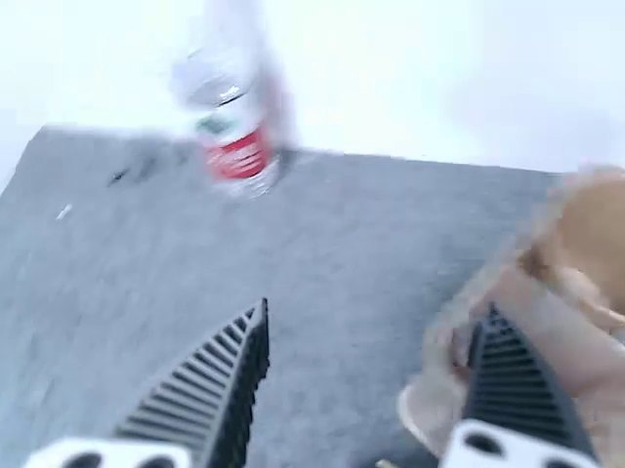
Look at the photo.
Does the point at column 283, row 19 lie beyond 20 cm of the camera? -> yes
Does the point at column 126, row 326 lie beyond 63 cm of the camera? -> no
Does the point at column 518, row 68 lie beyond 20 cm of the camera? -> yes
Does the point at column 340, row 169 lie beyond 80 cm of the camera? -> no
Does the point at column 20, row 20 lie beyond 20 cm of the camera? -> yes
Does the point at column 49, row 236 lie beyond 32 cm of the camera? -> yes
